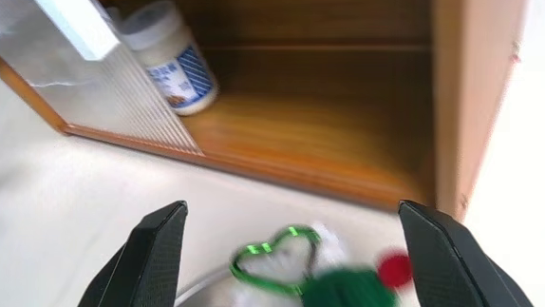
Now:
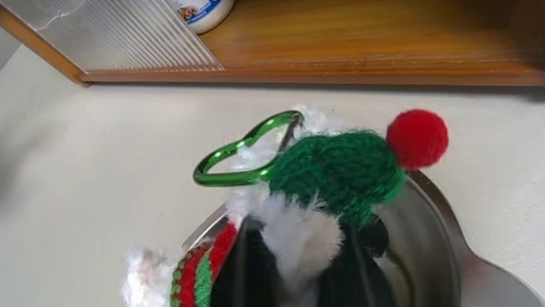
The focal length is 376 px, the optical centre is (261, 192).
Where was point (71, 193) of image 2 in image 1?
[41, 239]
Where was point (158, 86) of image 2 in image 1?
[138, 151]
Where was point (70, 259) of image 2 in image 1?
[34, 305]
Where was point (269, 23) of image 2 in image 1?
[244, 122]
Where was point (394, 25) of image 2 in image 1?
[341, 149]
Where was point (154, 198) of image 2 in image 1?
hidden
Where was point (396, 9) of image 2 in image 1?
[344, 137]
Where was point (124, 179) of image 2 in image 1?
[97, 234]
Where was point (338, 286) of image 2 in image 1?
on the gripper
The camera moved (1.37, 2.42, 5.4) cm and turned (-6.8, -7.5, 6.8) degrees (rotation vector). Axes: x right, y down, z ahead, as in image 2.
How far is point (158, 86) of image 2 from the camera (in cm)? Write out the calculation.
Match in image 1: (138, 151)
Lens distortion: small
Without the rotation = (138, 151) rotated by (6.8, 7.5, -6.8) degrees = (182, 119)
Shift in y = 119 − 86 = 33 px
Pixels from centre = 119 − 192 = -73 px
Depth = (focal length × move down − pixels from centre × move ahead) ÷ shift = (376 × 2.42 − (-73) × 5.4) ÷ 33 = (909.92 − (-394.2)) ÷ 33 = 1304.12 ÷ 33 = 39.5 cm
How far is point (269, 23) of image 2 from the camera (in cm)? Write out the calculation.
Match in image 1: (244, 122)
Lens distortion: small
Without the rotation = (244, 122) rotated by (6.8, 7.5, -6.8) degrees = (282, 74)
Shift in y = 74 − 23 = 51 px
Pixels from centre = 74 − 192 = -118 px
Depth = (focal length × move down − pixels from centre × move ahead) ÷ shift = (376 × 2.42 − (-118) × 5.4) ÷ 51 = (909.92 − (-637.2)) ÷ 51 = 1547.12 ÷ 51 = 30.3 cm
